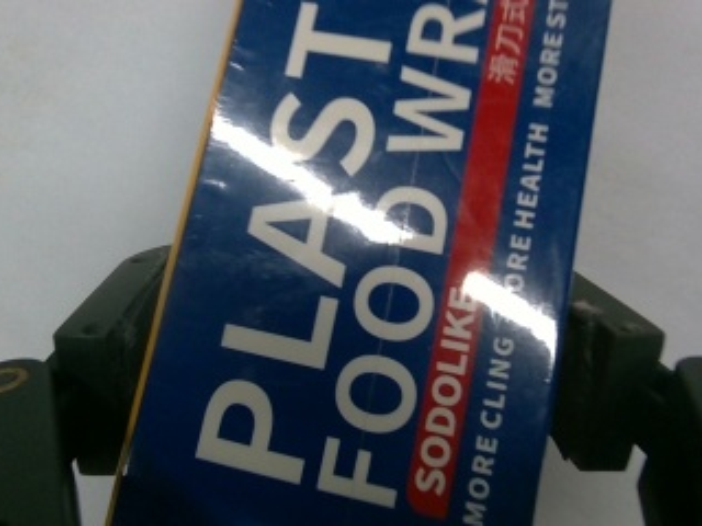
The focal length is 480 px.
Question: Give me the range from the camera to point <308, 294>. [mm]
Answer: 61 millimetres

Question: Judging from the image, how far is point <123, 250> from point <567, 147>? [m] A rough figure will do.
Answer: 0.10 metres

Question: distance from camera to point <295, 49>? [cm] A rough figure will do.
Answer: 6 centimetres

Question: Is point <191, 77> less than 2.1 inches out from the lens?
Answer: No

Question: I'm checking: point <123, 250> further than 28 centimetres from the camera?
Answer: No

